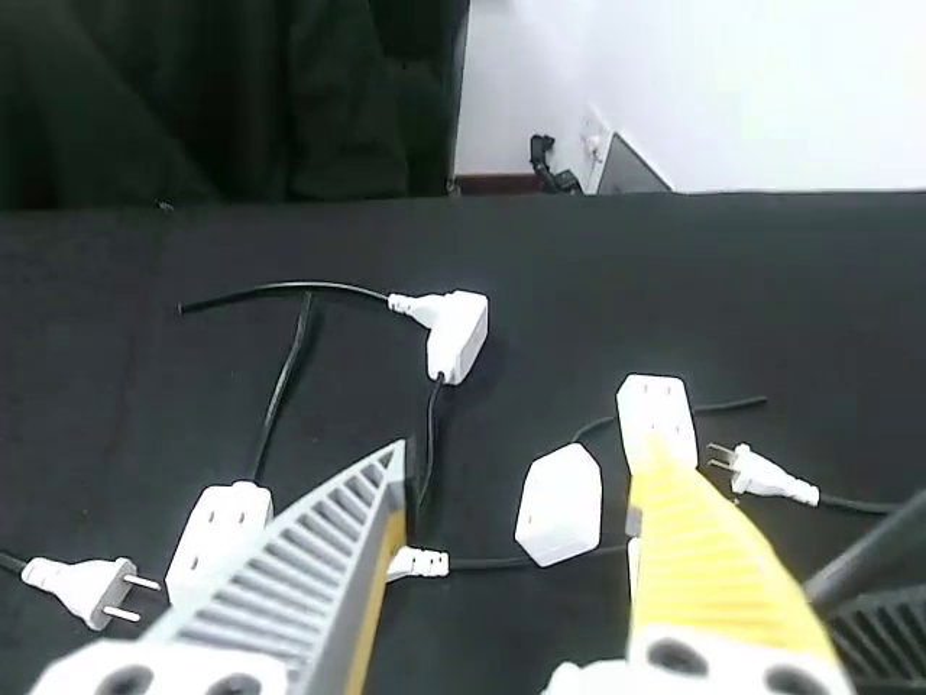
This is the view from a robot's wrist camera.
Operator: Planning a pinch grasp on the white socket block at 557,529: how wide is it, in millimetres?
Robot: 33 millimetres
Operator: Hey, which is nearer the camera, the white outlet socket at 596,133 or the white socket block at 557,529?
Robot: the white socket block
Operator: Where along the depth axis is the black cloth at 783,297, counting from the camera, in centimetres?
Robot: 42.0 centimetres
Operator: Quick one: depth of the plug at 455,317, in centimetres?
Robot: 33.9 centimetres
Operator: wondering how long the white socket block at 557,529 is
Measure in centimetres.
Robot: 5.0 centimetres
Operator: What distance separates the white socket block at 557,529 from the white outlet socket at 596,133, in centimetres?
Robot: 98.9 centimetres
